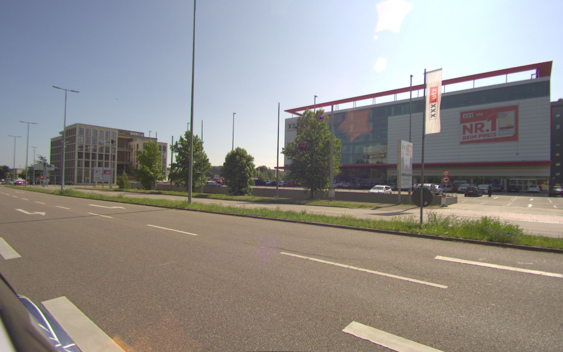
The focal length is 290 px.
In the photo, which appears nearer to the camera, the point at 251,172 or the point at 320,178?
the point at 320,178

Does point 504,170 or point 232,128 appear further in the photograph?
point 504,170

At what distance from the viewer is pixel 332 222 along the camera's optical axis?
954cm

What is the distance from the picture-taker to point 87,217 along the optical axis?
12.5 m

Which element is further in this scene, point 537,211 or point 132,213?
point 537,211

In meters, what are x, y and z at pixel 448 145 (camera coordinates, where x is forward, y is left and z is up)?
(75.59, -44.38, 7.39)

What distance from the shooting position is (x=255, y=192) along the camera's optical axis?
4712 centimetres

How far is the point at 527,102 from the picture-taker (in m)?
65.6

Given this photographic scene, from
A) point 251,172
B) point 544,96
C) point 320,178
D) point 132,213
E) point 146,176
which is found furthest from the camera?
point 544,96

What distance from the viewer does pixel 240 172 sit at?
4075cm

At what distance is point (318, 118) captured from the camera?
32710 millimetres

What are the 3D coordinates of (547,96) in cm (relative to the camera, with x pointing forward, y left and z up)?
(6362, -5876, 1664)

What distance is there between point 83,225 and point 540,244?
1275cm

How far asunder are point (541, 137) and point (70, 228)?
84.9 meters

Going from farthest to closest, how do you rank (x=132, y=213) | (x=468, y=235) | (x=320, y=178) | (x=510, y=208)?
(x=320, y=178) > (x=510, y=208) > (x=132, y=213) > (x=468, y=235)

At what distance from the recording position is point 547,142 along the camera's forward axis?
6316cm

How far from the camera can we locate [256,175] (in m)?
43.3

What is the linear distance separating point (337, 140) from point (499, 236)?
2703 centimetres

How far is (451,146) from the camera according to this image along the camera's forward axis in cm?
7519

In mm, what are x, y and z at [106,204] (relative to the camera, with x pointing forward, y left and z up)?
(19482, 11370, -1926)

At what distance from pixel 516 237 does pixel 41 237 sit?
38.7 feet

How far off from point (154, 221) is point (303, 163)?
2182 centimetres

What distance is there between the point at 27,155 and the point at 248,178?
45.5 meters
